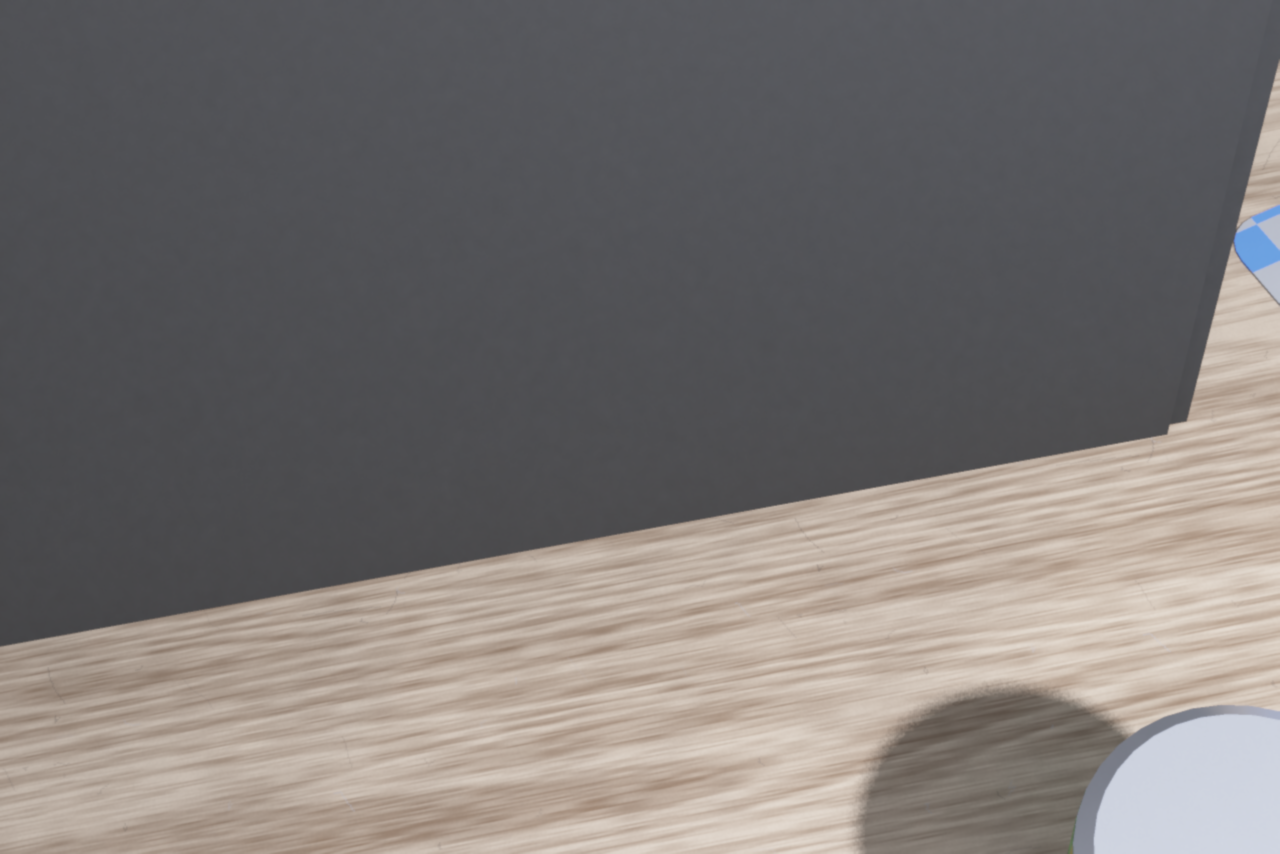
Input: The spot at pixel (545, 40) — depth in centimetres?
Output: roughly 35.9 cm
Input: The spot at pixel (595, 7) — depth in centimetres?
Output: roughly 35.3 cm
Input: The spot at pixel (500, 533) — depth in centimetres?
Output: roughly 52.7 cm
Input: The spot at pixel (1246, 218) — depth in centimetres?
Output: roughly 57.2 cm
